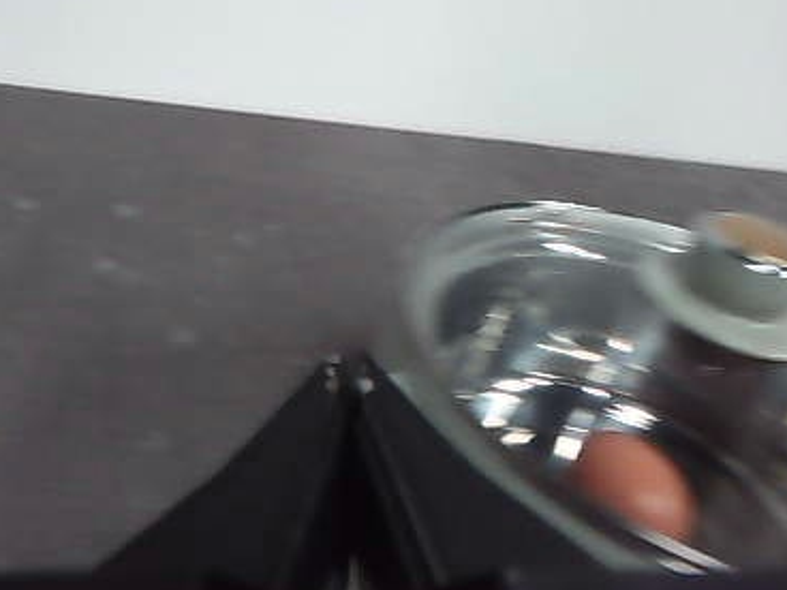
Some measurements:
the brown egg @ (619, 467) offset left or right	111 millimeters to the right
